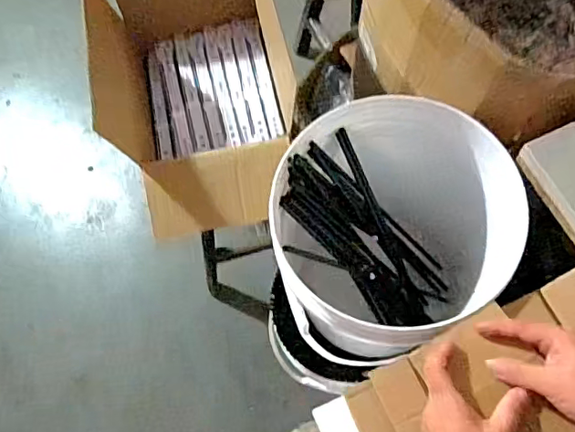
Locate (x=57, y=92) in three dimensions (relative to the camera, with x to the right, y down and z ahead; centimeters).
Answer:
(-75.5, -40.4, 173.7)

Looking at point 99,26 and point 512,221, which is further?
point 99,26

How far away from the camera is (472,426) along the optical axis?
45.6 cm

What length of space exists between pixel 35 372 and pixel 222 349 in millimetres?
494

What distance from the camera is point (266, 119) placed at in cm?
93.1

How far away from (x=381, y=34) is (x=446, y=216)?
0.320m

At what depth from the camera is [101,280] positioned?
1.463m

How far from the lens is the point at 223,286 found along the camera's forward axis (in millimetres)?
1368

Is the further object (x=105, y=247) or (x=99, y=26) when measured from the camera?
(x=105, y=247)

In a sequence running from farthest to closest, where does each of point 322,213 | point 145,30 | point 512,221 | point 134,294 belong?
point 134,294 → point 145,30 → point 322,213 → point 512,221

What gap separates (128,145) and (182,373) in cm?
77.4

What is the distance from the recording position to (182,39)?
1.011 meters

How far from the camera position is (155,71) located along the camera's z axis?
0.999 meters

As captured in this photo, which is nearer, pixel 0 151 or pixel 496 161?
pixel 496 161

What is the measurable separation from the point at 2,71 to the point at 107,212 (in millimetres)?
710

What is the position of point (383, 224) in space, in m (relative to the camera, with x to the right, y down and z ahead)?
(0.147, 0.013, 0.804)

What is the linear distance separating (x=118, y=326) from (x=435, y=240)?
0.912 metres

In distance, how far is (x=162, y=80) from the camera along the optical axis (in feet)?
3.245

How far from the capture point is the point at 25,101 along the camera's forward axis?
68.12 inches

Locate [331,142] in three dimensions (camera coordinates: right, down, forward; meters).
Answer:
(0.059, -0.098, 0.701)

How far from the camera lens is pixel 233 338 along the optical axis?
1.382m

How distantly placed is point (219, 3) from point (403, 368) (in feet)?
2.501

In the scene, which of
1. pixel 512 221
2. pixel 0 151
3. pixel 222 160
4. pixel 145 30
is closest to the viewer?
pixel 512 221
